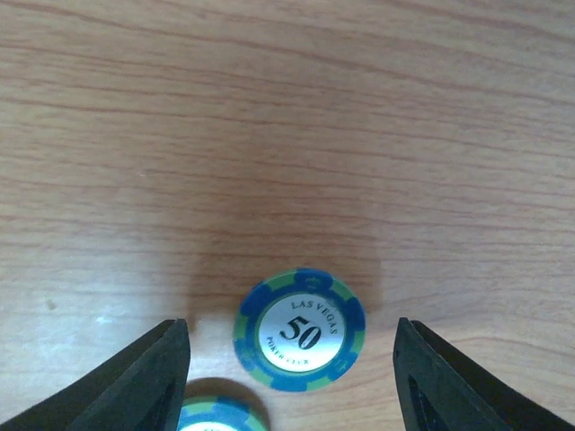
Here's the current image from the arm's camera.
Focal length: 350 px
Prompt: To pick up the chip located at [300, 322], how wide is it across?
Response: approximately 1.5 in

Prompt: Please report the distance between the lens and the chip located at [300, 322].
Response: approximately 4.0 in

